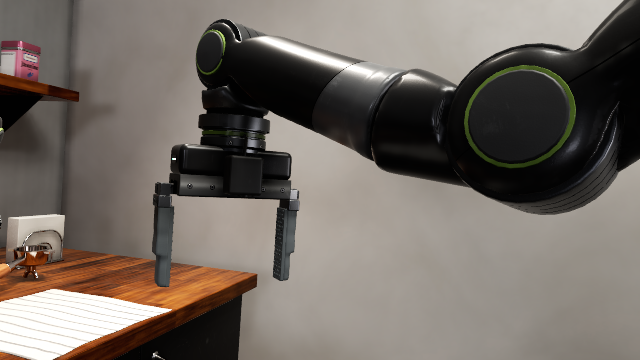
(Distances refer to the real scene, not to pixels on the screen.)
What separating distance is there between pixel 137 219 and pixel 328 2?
938 mm

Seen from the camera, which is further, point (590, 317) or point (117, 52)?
point (117, 52)

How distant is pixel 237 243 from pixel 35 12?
3.258ft

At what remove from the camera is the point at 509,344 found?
1275 millimetres

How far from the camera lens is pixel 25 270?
3.949 feet

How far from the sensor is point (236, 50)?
42.6 cm

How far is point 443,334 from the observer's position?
1.323 m

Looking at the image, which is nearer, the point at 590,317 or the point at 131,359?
the point at 131,359

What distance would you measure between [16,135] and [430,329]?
54.91 inches

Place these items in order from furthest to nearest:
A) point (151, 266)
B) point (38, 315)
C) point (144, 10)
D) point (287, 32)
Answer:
point (144, 10) > point (287, 32) > point (151, 266) > point (38, 315)

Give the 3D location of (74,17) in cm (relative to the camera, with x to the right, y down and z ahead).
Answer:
(-86.7, -57.4, 168.6)

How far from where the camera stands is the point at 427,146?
1.002ft

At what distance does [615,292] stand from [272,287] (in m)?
0.931

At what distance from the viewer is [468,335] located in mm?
1305

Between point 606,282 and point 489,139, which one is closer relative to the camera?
point 489,139

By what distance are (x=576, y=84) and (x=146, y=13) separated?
5.295 ft

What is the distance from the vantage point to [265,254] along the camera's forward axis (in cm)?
147.4

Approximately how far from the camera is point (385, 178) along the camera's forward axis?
1373 mm

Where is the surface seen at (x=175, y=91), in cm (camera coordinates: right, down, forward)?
(-47.5, -29.1, 156.9)

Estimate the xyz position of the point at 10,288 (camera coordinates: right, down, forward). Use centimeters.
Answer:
(-66.9, 23.5, 103.3)

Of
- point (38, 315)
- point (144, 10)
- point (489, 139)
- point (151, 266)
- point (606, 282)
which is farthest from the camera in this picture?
point (144, 10)

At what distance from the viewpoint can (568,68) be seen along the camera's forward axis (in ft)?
0.832

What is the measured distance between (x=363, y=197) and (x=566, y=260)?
557 mm
